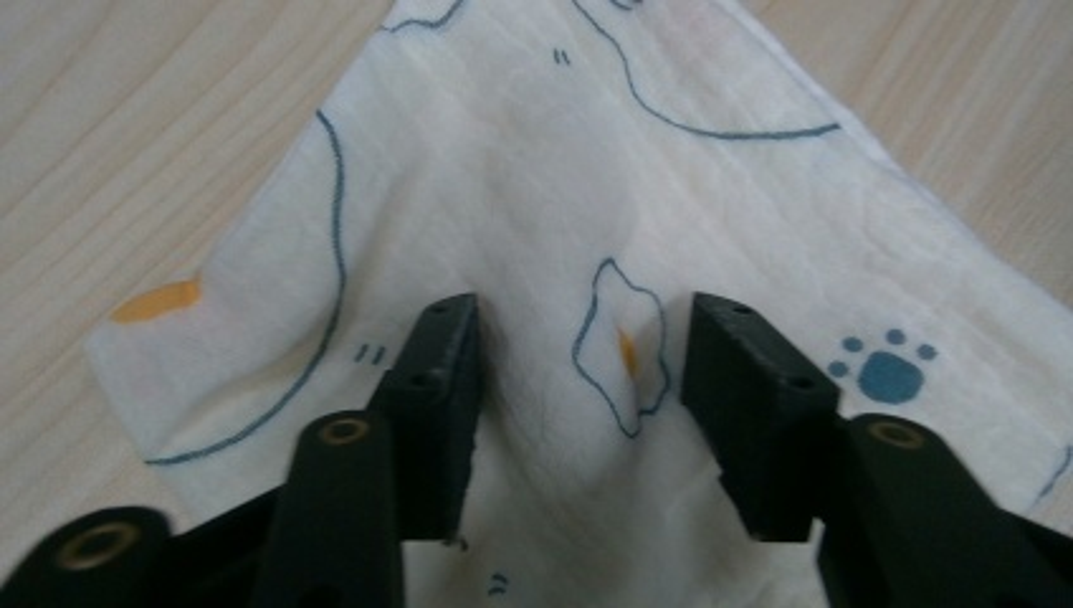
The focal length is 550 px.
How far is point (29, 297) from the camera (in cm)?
11.7
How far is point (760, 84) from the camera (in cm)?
12.5
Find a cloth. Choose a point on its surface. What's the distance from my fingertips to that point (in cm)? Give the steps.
Where the fingertips would meet: at (586, 335), depth ≈ 11.2 cm
Cloth: at (583, 158), depth ≈ 12.2 cm
Ahead = object depth − fingertip depth = 12.2 − 11.2 = 1.0 cm
Right of the fingertips ≈ 0.0 cm
Down from the fingertips ≈ -3.9 cm
Total distance = √(ahead² + right² + down²) = √(1.0² + 0.0² + (-3.9)²) = 4.0 cm
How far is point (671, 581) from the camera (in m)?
0.087
